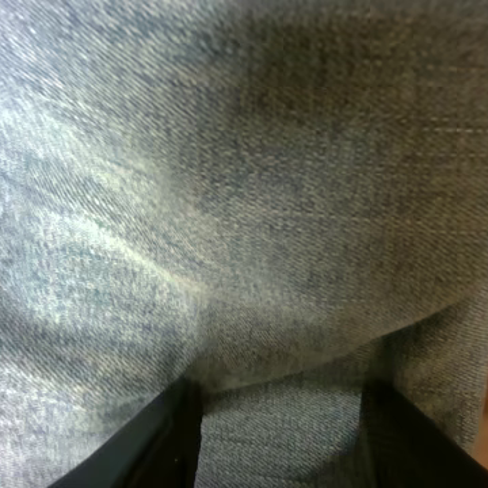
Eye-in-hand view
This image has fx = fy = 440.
Q: From where this photo was taken, how far away is the paler denim, in cm? Reply in plain English.
A: The distance between the lens and the paler denim is 8.7 cm.
Q: Tell me the up/down offset of the paler denim relative to the end effector's line of sight in the wrist image. (Unit: cm) Reply in plain English.
A: Measured in the wrist cam image, the paler denim's vertical distance from the end effector's aim line is 4.5 cm up.
Q: You're trying to reach the paler denim. Move left or right? Reply in plain English.
A: To bring the tool in line with the paler denim, nudge it left.
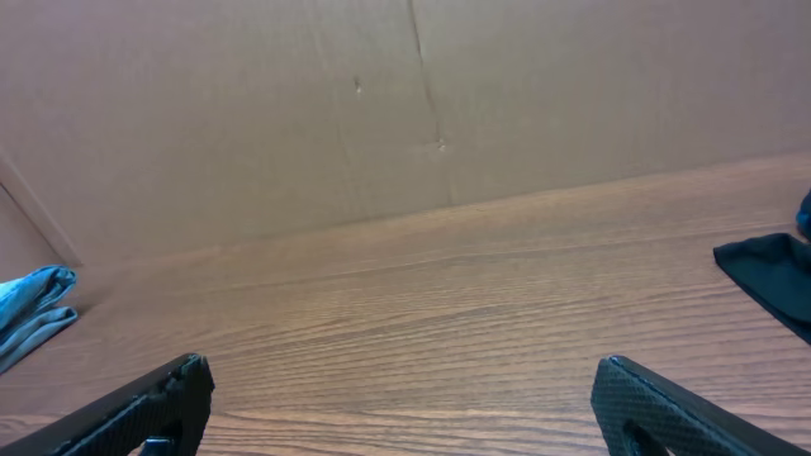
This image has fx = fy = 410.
Q: From where this photo was taken, how far away is the dark garment at pixel (764, 261), in cm? Reply in plain English.
A: The distance between the lens and the dark garment at pixel (764, 261) is 34.7 cm.
Q: You're trying to reach the dark garment at pixel (764, 261). Move left or right? Reply in plain English.
A: To bring the tool in line with the dark garment at pixel (764, 261), nudge it right.
